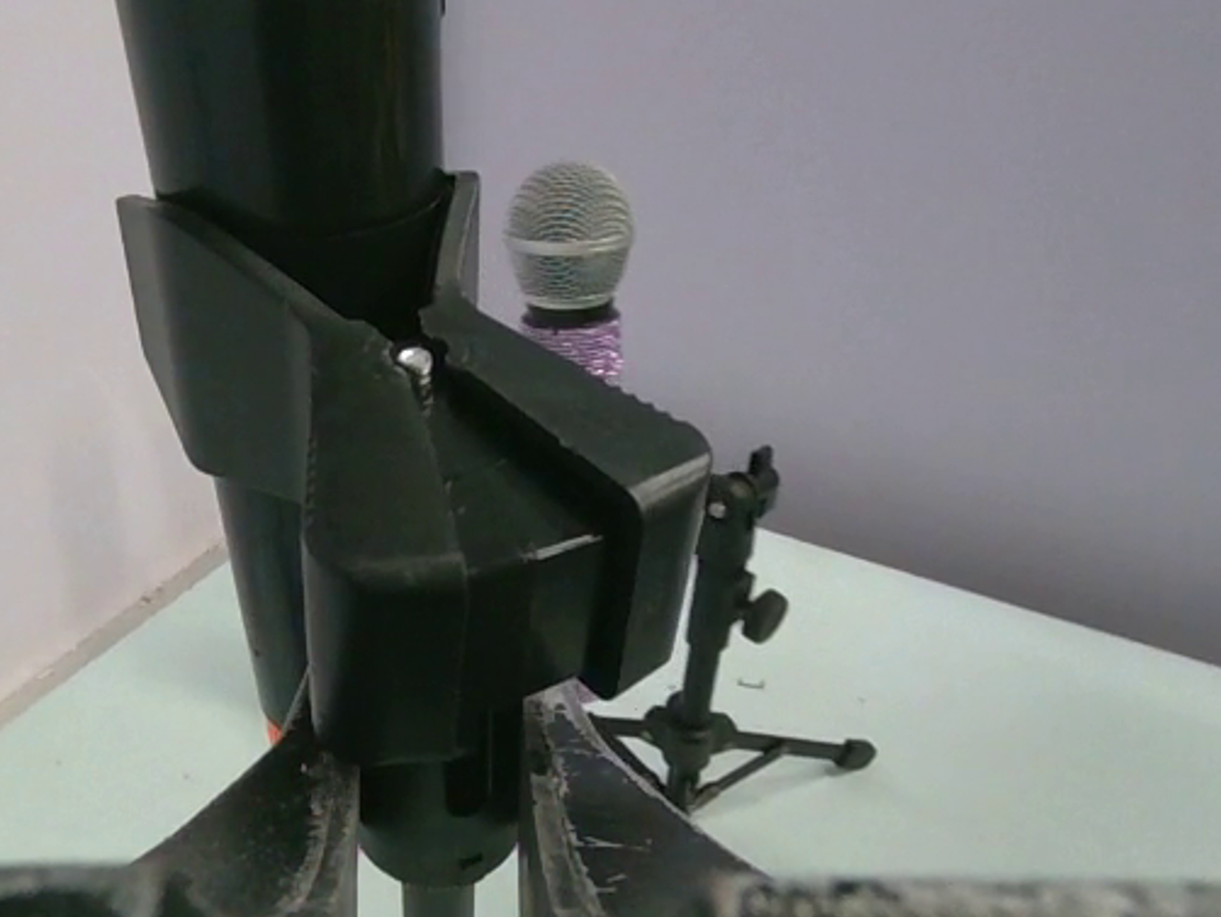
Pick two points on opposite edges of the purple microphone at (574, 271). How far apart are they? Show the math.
True size ≈ 4.3 cm
Edge pixels: (513, 267), (622, 275)
Size in the image = √((622 - 513)² + (275 - 267)²) = 109 px
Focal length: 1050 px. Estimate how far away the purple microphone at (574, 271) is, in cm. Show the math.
Distance = focal length · true size / size in the image = 1050 · 4.3 / 109 = 41.4 cm
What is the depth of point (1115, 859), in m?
0.494
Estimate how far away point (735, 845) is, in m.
0.504
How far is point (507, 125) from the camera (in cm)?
74.1
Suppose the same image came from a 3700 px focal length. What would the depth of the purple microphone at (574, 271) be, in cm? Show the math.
Distance = focal length · true size / size in the image = 3700 · 4.3 / 109 = 146.0 cm
